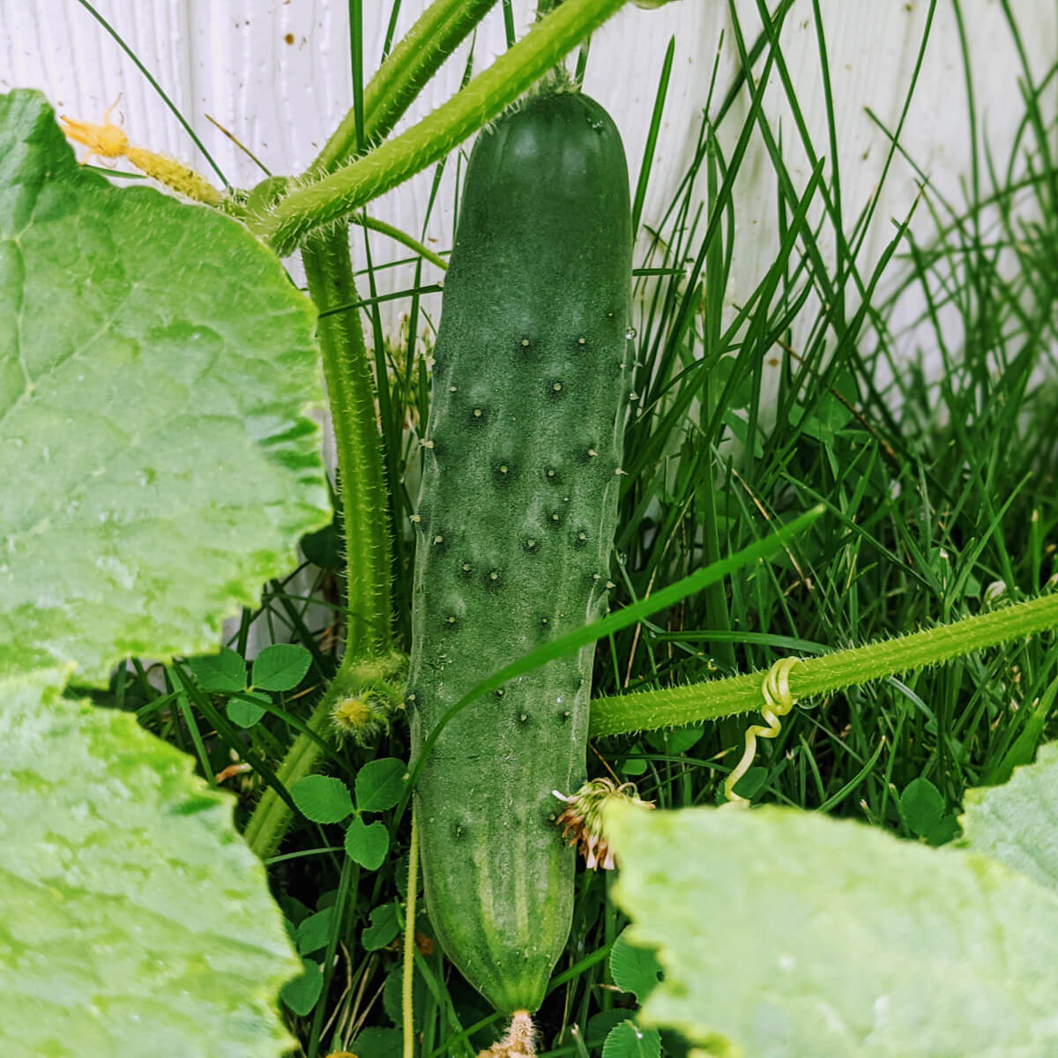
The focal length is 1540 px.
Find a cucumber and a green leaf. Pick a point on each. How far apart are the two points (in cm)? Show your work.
Cucumber: at (515, 530), depth ≈ 35.5 cm
Green leaf: at (634, 967), depth ≈ 34.3 cm
Offset across the image ≈ 10.1 cm
Depth offset = 35.5 - 34.3 = 1.2 cm
Straight-line distance = sqrt(offset across the image^2 + depth offset^2) = sqrt(10.1^2 + 1.2^2) = 10.2 cm
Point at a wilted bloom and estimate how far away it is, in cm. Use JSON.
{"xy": [592, 818], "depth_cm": 35.5}
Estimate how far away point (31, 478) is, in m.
0.305
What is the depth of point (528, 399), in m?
0.349
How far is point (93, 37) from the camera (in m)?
0.402
